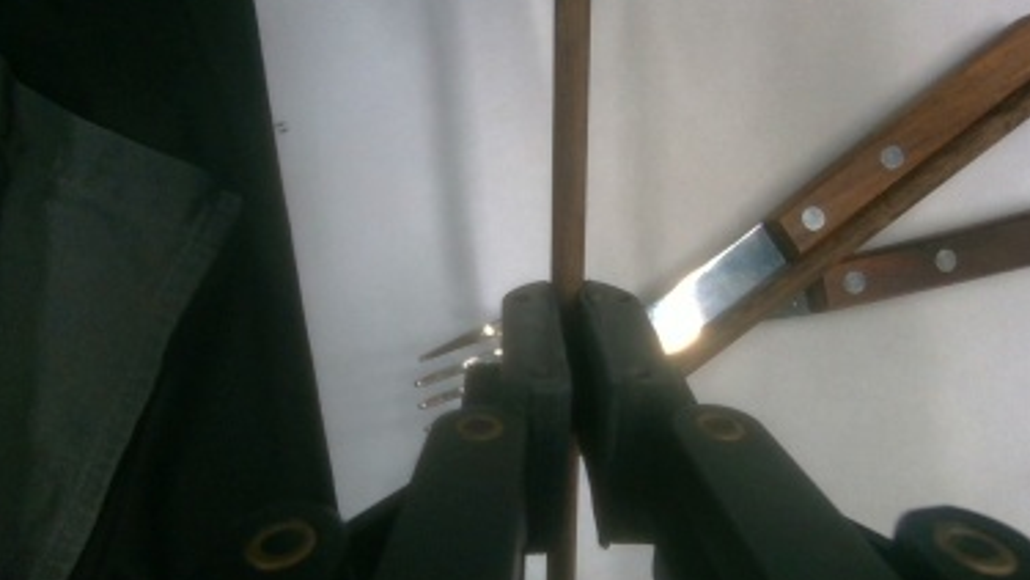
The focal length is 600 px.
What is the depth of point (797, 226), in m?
0.15
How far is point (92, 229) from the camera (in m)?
0.20
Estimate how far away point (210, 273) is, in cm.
20.4
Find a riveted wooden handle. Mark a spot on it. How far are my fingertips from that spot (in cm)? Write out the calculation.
Where the fingertips would meet: at (560, 323), depth ≈ 11.2 cm
Riveted wooden handle: at (1003, 64), depth ≈ 15.8 cm
Ahead = object depth - fingertip depth = 15.8 - 11.2 = 4.6 cm
Right of the fingertips ≈ 12.2 cm
Down from the fingertips ≈ -6.6 cm
Distance = √(ahead² + right² + down²) = √(4.6² + 12.2² + (-6.6)²) = 14.6 cm
